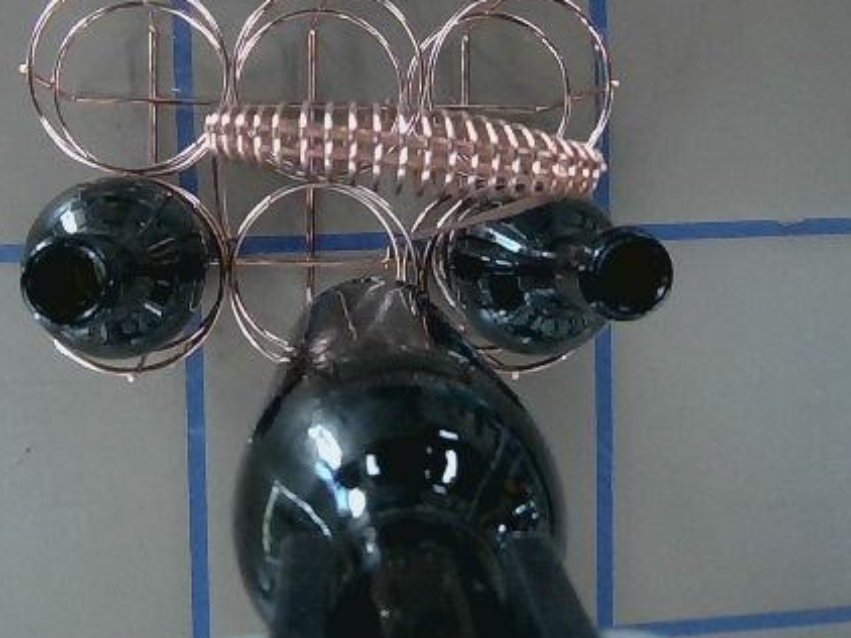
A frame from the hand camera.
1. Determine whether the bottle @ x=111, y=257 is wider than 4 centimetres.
yep
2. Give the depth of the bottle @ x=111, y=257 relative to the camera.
Estimated at 27.4 centimetres.
